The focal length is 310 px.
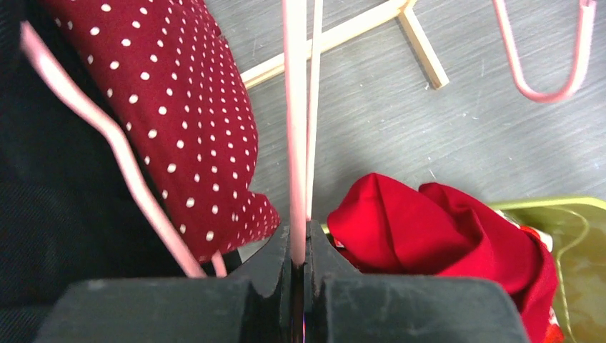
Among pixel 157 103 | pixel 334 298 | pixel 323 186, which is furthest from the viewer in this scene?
pixel 323 186

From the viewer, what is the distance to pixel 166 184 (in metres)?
0.143

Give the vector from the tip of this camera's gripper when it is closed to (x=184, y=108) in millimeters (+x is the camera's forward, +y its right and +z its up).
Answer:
(8, -58, 51)

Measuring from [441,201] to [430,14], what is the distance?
0.349m

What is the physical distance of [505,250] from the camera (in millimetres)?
249

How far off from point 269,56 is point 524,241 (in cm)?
40.7

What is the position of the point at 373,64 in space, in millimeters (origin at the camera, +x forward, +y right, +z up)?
(482, 110, 171)

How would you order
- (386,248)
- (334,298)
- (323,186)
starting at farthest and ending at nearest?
(323,186) → (386,248) → (334,298)

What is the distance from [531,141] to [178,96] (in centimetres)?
52.6

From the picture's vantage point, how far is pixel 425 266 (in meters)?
0.267

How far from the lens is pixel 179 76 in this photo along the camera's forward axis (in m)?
0.163

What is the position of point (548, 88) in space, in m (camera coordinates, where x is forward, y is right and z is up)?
(0.478, 0.385, 0.134)

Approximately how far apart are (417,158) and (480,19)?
0.799ft

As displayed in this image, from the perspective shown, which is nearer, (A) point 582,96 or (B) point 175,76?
(B) point 175,76

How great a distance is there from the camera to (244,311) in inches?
1.23

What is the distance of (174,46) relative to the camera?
0.168 meters

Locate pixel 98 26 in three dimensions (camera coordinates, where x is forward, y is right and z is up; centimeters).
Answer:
(13.8, -9.2, 6.7)

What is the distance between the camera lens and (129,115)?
139mm

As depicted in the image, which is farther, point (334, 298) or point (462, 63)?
point (462, 63)

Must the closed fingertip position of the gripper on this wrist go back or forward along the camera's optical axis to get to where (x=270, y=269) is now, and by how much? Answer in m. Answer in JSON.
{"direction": "back", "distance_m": 0.067}

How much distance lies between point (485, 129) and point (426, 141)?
9.5 cm

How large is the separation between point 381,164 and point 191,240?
0.373 meters

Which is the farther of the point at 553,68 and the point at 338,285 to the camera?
the point at 553,68

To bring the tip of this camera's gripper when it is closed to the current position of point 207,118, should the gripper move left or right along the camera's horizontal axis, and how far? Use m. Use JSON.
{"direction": "left", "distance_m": 0.053}

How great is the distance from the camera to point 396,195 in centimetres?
28.6

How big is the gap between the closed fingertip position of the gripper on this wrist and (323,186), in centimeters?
32.7

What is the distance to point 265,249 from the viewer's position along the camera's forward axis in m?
0.099
